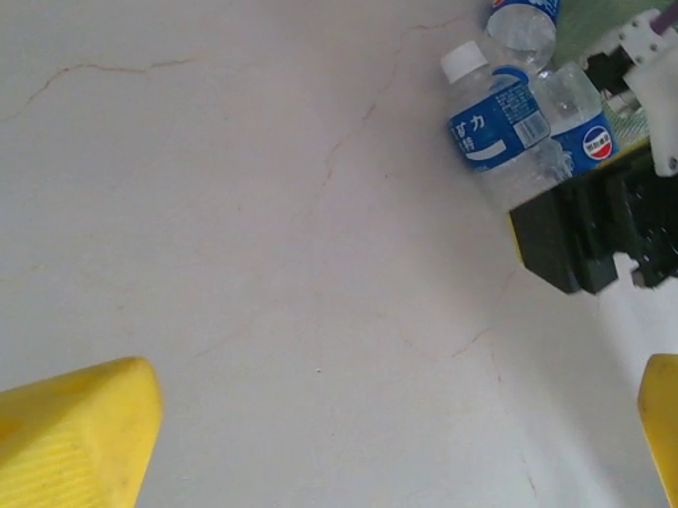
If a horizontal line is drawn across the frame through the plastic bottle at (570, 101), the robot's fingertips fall below it.
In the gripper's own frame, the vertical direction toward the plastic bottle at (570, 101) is down.
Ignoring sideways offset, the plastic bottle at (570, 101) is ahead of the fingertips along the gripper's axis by 33.7 cm.
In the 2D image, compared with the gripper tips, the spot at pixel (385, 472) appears lower.
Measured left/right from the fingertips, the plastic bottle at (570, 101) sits 14.0 cm right.
